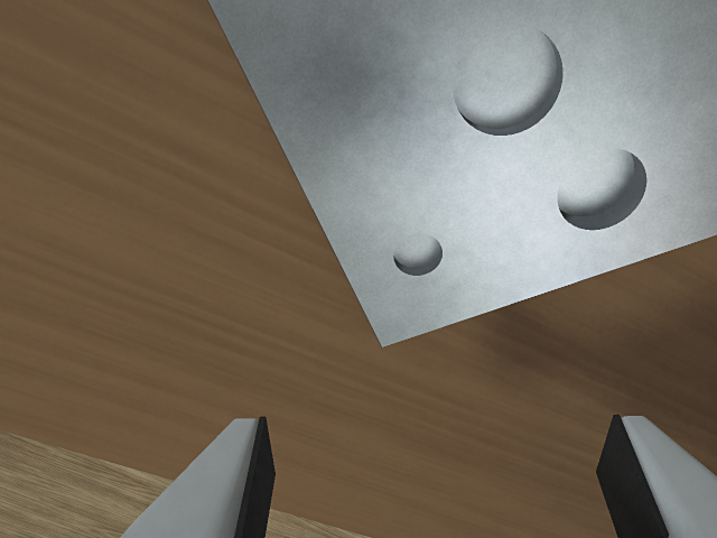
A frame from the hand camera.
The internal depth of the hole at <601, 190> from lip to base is 1.0cm.
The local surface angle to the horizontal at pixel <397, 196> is 0°.
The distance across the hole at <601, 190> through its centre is 2.9cm.
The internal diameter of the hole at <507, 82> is 3.2cm.
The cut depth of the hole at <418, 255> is 0.5cm.
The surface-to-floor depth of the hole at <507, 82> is 0.6cm.
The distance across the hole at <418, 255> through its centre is 1.7cm.
